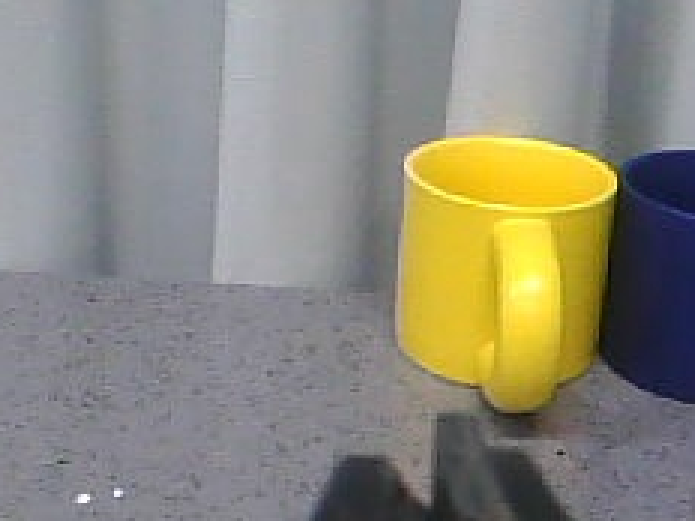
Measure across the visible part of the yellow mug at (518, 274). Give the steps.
Physical size ≈ 8.5 cm
Opposite edges: (399, 267), (602, 280)
Size in the image = √((602 − 399)² + (280 − 267)²) = 203 px
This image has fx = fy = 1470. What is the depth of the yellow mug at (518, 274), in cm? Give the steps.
Distance = focal length × physical size ÷ size in the image = 1470 × 8.5 ÷ 203 = 61.6 cm
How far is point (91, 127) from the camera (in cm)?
67.3
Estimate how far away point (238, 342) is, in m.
0.63
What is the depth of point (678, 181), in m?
0.65
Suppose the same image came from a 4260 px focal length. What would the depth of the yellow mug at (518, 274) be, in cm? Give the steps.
Distance = focal length × physical size ÷ size in the image = 4260 × 8.5 ÷ 203 = 178.4 cm
